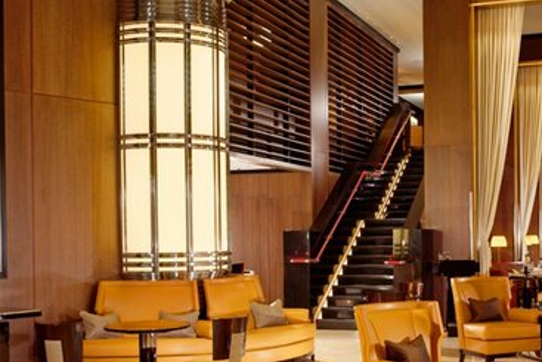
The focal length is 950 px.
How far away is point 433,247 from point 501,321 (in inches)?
113

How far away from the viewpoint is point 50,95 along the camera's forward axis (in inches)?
320

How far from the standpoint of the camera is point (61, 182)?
822 centimetres

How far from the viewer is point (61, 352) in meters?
6.37

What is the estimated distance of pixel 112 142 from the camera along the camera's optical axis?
8.87 m

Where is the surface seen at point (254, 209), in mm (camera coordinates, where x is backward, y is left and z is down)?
(-14488, 246, 427)

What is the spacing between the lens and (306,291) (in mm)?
12655

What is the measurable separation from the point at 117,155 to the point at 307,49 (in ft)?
18.9

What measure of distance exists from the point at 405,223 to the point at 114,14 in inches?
257

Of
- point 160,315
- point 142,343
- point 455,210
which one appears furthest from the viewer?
point 455,210

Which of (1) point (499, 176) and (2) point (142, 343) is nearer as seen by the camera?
(2) point (142, 343)

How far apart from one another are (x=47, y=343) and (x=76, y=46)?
3067 millimetres

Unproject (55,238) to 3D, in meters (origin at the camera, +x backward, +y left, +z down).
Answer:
(-8.13, 1.82, 0.49)

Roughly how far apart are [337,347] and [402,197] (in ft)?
22.0

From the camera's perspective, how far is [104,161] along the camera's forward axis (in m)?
8.73

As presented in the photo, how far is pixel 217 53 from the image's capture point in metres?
9.35

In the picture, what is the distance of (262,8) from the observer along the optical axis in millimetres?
12392

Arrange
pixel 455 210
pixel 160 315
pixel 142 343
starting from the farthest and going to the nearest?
1. pixel 455 210
2. pixel 160 315
3. pixel 142 343

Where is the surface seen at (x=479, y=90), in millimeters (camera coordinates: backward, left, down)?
(-12503, -2780, -1202)

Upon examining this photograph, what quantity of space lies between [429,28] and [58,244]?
6307mm

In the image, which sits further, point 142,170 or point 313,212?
point 313,212

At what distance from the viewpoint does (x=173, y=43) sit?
895 centimetres

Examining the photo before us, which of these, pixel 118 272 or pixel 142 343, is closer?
pixel 142 343
